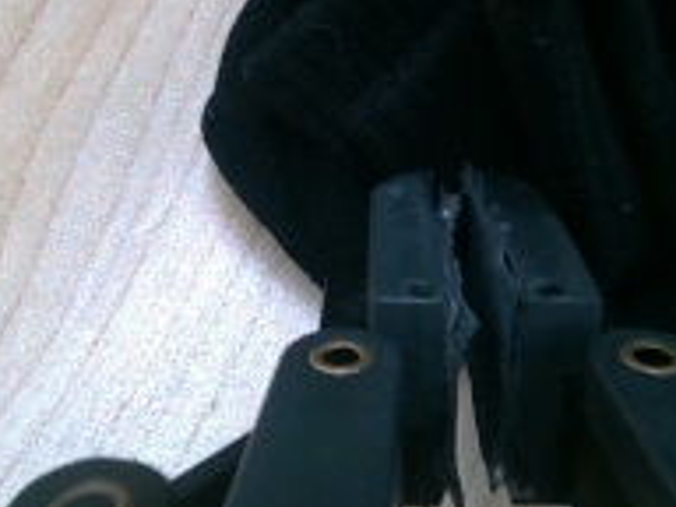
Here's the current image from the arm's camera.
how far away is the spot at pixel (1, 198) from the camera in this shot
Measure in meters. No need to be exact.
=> 0.12 m
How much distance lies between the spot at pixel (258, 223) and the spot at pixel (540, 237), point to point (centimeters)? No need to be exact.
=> 4 cm
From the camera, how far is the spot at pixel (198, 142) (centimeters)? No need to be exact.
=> 12 cm
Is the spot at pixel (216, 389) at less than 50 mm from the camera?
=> no
